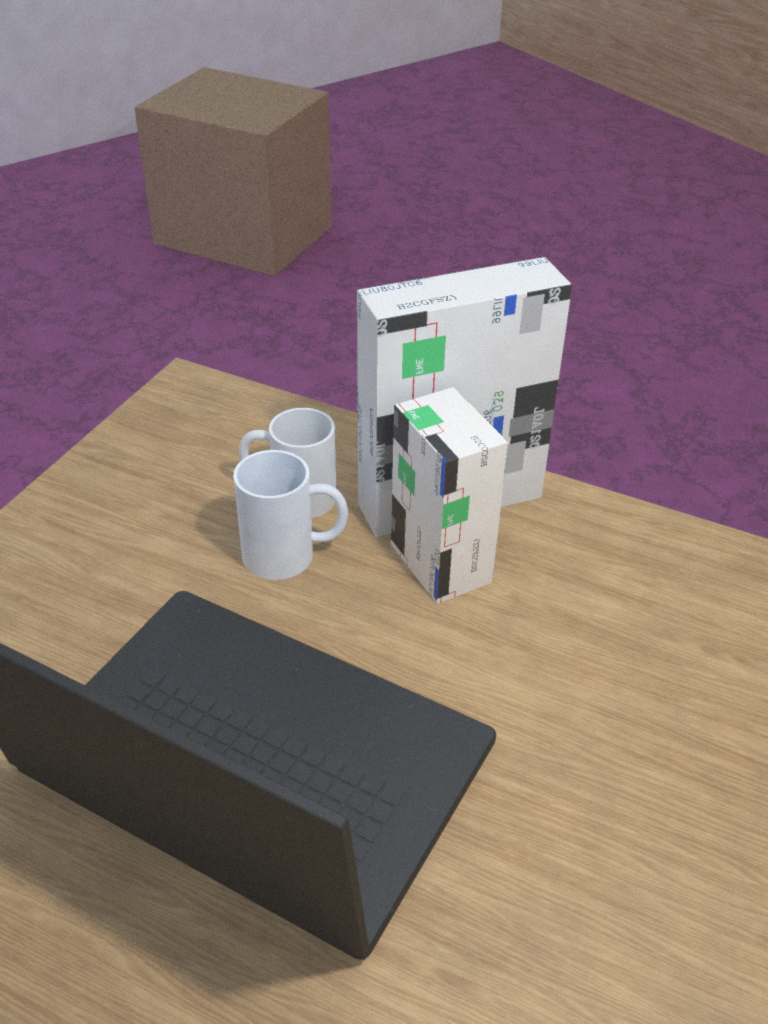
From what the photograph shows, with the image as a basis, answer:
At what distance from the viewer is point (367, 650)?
3.341 feet

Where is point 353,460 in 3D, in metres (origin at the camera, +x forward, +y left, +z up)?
(1.231, 0.035, 0.059)

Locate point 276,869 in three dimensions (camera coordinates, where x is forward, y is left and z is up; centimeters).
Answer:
(74.2, 7.4, -24.5)

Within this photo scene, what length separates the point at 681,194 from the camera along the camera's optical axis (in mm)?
3768

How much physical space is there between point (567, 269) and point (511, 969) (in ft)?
9.30

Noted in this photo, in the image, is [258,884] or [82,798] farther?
[82,798]

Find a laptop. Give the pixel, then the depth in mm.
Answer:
[270,729], 934 mm

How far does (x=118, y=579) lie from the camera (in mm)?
1084

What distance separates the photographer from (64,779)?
0.86 m

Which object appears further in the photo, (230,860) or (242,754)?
(242,754)

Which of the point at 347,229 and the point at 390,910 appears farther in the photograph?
the point at 347,229

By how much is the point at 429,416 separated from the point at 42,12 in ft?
10.97

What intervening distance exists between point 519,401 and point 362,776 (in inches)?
16.07

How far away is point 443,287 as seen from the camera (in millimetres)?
1003

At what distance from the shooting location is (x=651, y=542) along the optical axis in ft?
3.72

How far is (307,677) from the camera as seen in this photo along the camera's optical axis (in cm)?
97.8

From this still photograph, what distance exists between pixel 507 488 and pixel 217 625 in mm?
346

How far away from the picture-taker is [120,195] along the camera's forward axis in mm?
3709
